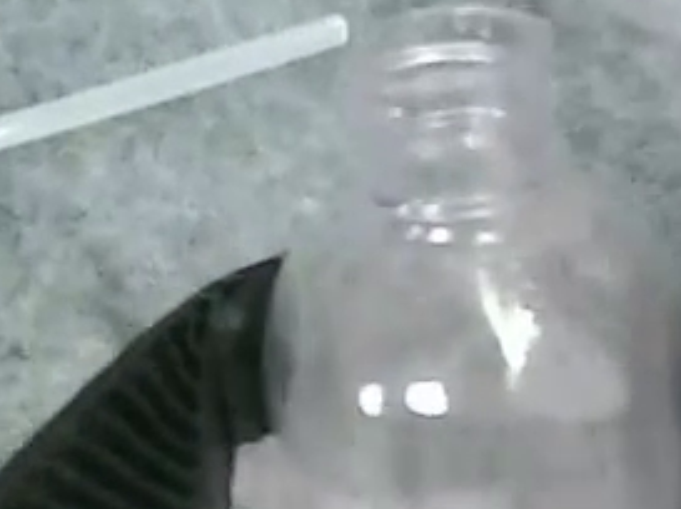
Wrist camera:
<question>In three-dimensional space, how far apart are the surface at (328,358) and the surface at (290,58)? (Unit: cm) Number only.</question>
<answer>3.3</answer>
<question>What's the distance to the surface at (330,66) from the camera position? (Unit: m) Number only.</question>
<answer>0.121</answer>
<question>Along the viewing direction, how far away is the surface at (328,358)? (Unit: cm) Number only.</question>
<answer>12.6</answer>
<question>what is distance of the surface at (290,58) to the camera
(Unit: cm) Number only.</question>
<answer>12.1</answer>
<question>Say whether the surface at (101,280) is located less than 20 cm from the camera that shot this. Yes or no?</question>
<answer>Yes.</answer>
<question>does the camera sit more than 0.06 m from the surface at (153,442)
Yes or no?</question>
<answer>Yes.</answer>
